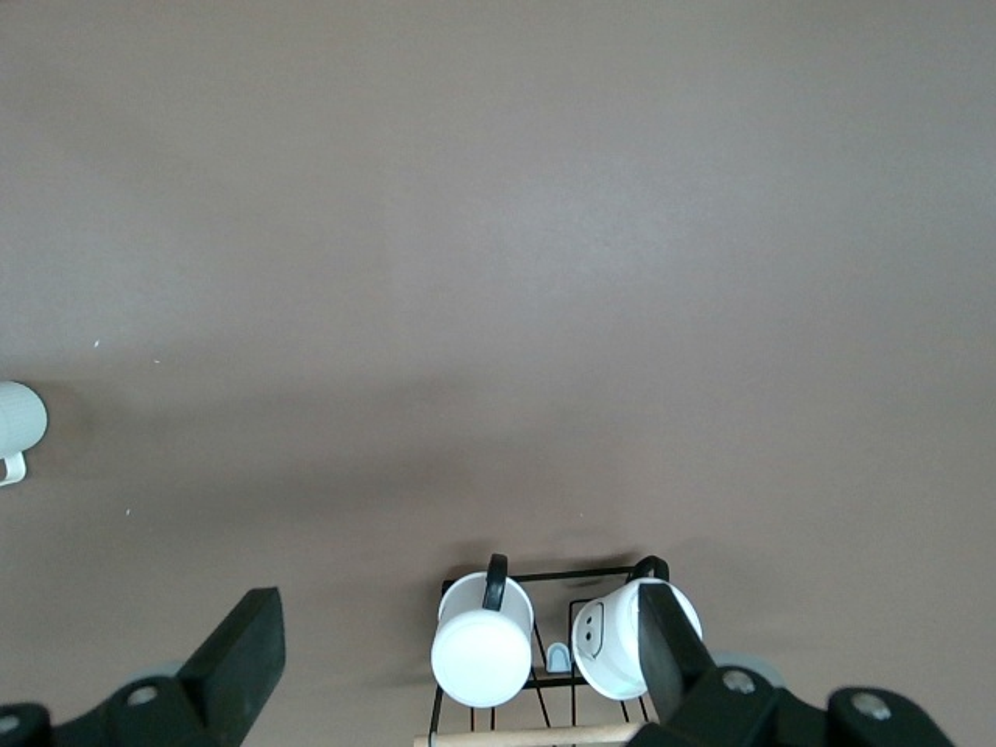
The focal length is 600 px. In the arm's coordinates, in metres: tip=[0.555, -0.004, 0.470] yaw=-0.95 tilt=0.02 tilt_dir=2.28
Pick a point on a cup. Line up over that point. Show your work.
Cup: pixel (483, 645)
Spot straight below the gripper: (497, 380)
Gap right in the image ≈ -0.012 m
Gap up in the image ≈ -0.209 m
Image right, in the arm's axes = (cos(yaw), sin(yaw)) = (cos(-0.95), sin(-0.95)) = (0.582, -0.813)
Image up, in the arm's axes = (-sin(yaw), cos(yaw)) = (0.813, 0.582)
Move = gap right × image right + gap up × image up = -0.012 × (0.582, -0.813) + (-0.209) × (0.813, 0.582) = (-0.177, -0.112) m
Goal = tip + move = (0.555, -0.004) + (-0.177, -0.112) = (0.378, -0.116) m
Length of the move = √((-0.177)² + (-0.112)²) = 0.209 m
Lined up to begin with (within 0.02 m)? 0.209 ≥ 0.02, so no
